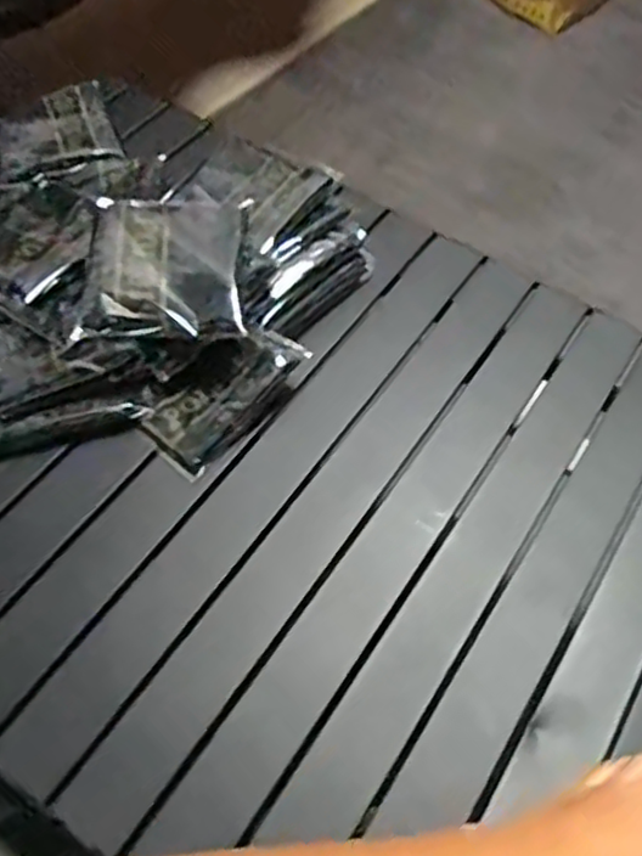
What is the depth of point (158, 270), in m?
0.62
